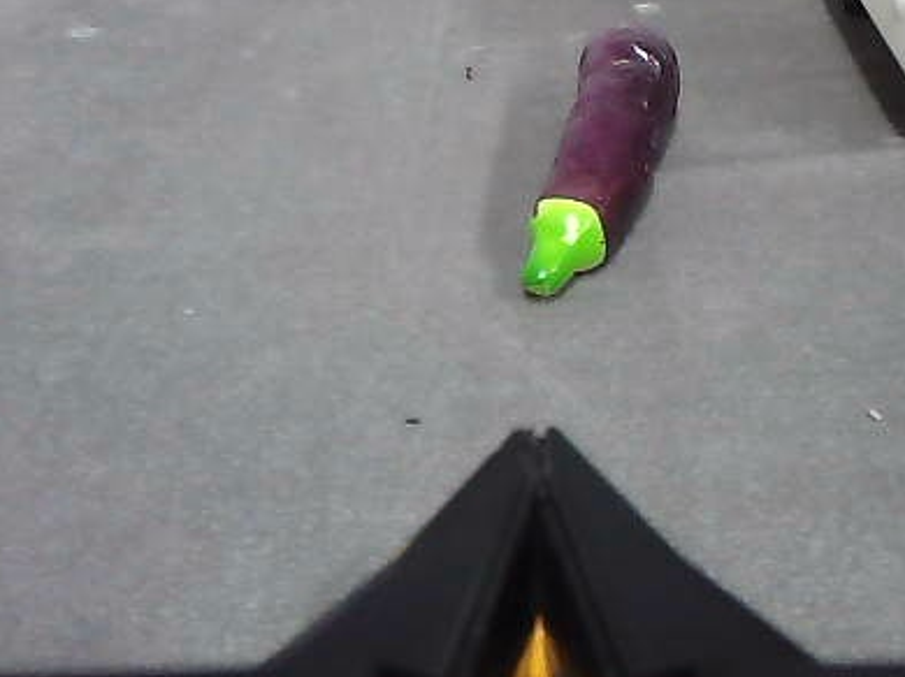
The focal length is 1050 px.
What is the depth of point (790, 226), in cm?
38.9
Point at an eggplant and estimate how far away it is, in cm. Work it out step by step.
Position in the image: (623, 112)
Opposite edges: (558, 152), (650, 179)
Apparent size = √((650 - 558)² + (179 - 152)²) = 96 px
Actual size ≈ 3.6 cm
Distance from the camera = focal length · actual size / apparent size = 1050 · 3.6 / 96 = 39.4 cm
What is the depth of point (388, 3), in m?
0.60
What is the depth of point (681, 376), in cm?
32.1
